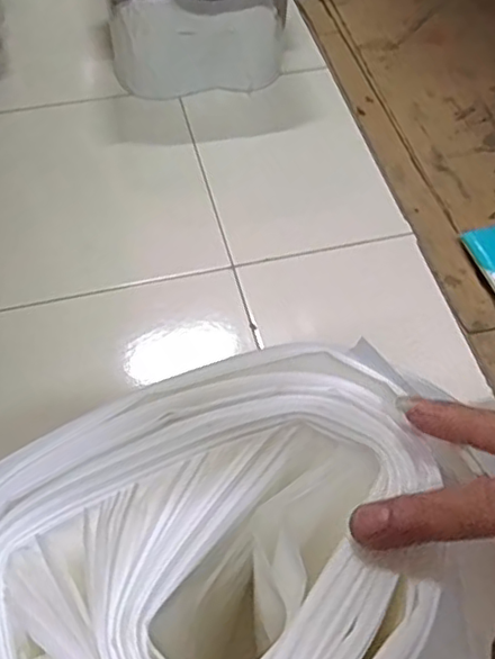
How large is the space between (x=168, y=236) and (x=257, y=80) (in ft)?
0.850

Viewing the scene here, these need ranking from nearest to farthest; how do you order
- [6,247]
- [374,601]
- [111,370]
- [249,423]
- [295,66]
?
[374,601] < [249,423] < [111,370] < [6,247] < [295,66]

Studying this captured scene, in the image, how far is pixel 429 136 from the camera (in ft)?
2.588

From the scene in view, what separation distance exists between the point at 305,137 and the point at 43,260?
1.138 ft

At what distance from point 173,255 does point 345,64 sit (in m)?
0.369

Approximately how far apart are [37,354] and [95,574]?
448 millimetres

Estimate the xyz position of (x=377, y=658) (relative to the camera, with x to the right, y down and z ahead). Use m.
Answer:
(0.040, 0.100, 0.203)

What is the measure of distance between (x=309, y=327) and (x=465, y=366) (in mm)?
158

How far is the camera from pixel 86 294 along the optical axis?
0.674 meters

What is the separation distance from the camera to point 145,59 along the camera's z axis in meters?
0.770

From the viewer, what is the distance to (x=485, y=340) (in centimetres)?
66.1

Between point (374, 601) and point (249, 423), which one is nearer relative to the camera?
point (374, 601)

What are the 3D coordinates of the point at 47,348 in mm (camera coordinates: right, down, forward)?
(-192, 18, 634)

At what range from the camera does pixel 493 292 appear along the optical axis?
26.70 inches

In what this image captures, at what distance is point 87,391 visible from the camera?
0.608 metres

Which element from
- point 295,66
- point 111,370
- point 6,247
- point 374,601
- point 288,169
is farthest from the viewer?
point 295,66

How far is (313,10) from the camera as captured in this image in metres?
0.901

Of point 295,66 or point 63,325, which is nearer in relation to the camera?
point 63,325

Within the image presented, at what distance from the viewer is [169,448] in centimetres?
23.5

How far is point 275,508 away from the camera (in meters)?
0.232

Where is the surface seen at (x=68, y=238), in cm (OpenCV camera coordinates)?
(-19.3, -9.8, 70.7)

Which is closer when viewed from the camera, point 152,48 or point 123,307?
point 123,307

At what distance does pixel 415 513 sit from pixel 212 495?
69 mm
